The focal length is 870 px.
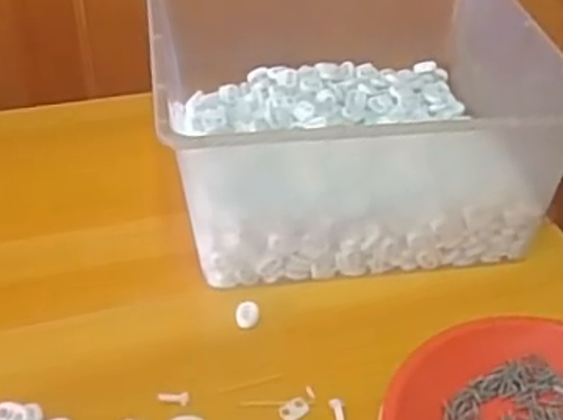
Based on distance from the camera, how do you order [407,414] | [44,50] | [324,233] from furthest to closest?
[44,50] > [324,233] > [407,414]

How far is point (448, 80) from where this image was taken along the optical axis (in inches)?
31.96

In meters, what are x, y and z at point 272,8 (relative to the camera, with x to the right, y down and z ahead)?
(-0.007, -0.183, 0.789)

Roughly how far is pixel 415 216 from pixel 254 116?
0.609 feet

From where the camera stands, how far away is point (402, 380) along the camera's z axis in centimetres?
51.7

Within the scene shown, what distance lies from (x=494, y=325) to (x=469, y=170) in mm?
133

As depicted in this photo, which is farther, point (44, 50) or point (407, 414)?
point (44, 50)

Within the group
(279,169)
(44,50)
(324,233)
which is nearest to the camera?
(324,233)

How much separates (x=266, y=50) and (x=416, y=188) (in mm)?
241

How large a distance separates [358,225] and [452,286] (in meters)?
0.097

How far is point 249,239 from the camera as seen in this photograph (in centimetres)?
60.5

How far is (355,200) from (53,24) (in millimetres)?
478

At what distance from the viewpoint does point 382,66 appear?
821mm

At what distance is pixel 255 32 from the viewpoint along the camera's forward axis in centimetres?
79.9

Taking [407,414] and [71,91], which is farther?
[71,91]

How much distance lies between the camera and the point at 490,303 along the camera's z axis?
25.61 inches

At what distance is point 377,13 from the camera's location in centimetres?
79.7

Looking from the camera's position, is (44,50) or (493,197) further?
(44,50)

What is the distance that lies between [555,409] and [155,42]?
36.9 cm

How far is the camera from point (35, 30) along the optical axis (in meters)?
0.961

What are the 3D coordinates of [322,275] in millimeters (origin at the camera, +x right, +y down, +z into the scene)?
(30, 48, 634)

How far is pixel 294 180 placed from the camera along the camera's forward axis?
0.664 m

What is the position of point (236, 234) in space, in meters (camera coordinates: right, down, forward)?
(-0.030, 0.017, 0.601)
